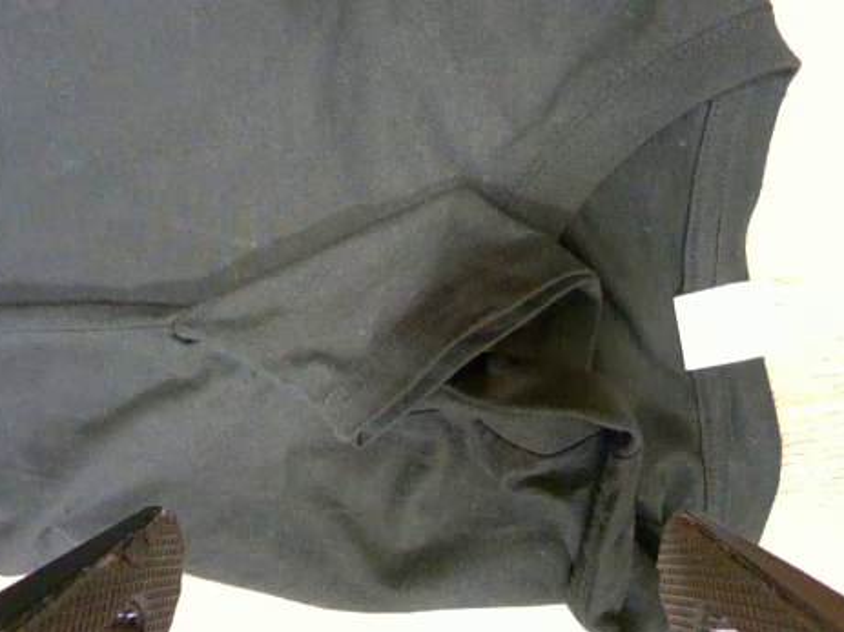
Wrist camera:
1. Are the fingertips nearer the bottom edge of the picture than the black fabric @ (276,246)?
yes
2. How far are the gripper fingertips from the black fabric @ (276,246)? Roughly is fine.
17 centimetres
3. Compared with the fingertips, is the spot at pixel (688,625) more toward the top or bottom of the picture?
bottom
